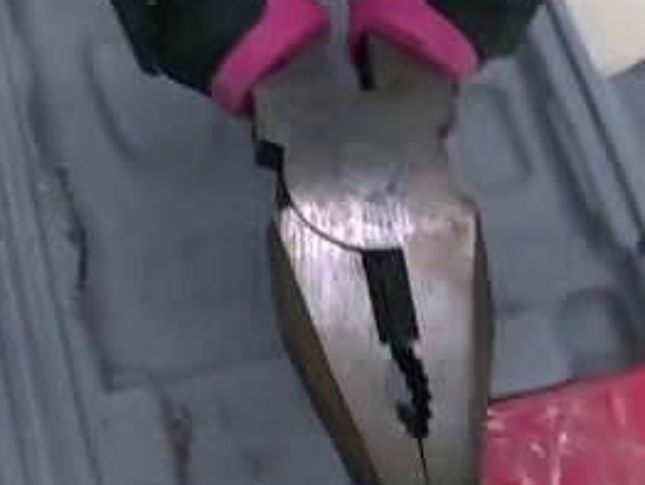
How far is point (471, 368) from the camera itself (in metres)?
0.11

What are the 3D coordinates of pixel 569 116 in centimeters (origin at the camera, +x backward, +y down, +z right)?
(-20.1, -2.6, 5.0)

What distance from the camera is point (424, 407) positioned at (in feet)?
0.37

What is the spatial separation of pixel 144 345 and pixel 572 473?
0.08 meters

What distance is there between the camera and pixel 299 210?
0.12 metres

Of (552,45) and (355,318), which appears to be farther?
(552,45)

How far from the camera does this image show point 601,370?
0.657 ft

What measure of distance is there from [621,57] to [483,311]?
13.3 cm

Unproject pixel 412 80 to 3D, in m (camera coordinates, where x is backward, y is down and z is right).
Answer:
(-0.123, -0.021, 0.011)

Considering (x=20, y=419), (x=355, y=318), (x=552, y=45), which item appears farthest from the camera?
(x=552, y=45)

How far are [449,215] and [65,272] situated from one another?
0.09 meters

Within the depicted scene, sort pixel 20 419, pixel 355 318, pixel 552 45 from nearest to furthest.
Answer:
pixel 355 318 < pixel 20 419 < pixel 552 45

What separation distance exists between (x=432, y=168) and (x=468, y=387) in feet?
0.09

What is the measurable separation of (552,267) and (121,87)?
0.317ft

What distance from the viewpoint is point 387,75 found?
122mm

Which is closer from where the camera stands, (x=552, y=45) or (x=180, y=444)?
(x=180, y=444)

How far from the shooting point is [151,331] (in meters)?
0.19

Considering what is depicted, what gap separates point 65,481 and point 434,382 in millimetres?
82

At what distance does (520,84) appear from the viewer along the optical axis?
212mm

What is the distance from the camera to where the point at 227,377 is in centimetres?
18.8

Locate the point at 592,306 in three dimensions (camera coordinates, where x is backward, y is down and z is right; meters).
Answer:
(-0.202, 0.013, 0.054)

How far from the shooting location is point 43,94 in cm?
19.7
